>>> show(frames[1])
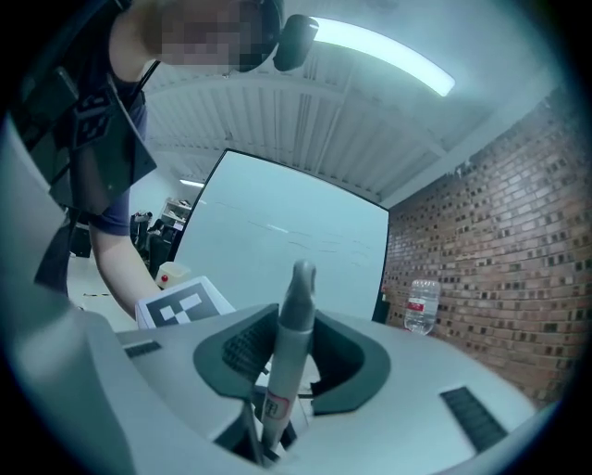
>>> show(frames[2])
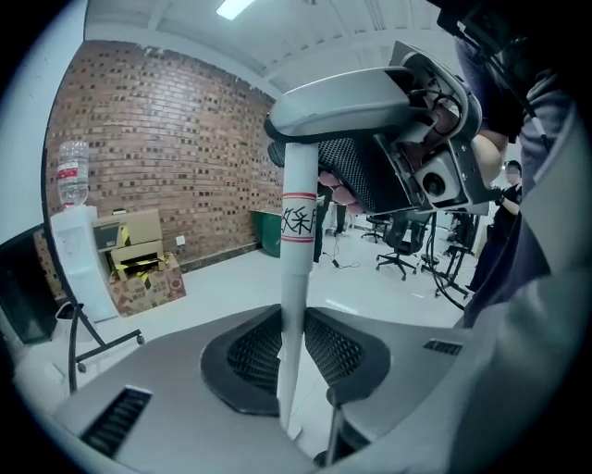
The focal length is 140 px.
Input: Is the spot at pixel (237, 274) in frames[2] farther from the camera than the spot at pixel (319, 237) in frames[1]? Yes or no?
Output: Yes.
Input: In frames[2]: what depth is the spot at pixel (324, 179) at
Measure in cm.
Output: 12.2 cm.
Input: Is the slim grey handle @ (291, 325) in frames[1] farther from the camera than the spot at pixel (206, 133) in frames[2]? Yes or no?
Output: No.
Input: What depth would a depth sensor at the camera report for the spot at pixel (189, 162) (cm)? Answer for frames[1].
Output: 279.8 cm.
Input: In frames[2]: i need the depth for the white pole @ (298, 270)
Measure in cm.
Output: 7.4 cm.
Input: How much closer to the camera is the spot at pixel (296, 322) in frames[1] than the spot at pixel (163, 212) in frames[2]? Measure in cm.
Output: 97.6 cm.
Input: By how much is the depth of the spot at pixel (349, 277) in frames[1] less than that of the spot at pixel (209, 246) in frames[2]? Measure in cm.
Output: 80.7 cm.
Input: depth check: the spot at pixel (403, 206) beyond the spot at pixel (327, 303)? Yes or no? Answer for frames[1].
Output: Yes.
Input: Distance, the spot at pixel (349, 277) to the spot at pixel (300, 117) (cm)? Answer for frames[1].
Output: 189.3 cm.
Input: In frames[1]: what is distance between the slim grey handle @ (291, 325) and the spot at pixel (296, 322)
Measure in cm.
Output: 0.4 cm.
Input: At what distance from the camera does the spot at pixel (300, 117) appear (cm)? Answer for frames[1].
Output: 145.9 cm.
